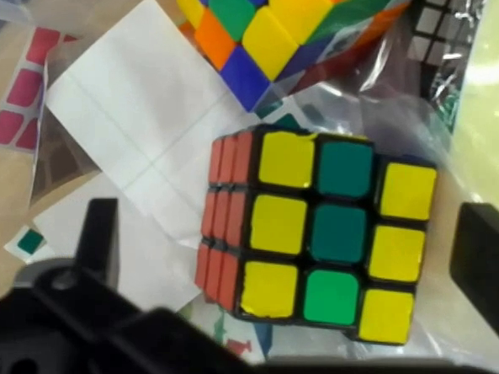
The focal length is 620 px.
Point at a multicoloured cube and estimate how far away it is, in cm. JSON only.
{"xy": [315, 217], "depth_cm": 17.3}
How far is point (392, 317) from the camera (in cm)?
17.8
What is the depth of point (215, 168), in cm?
21.6
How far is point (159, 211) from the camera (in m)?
0.227
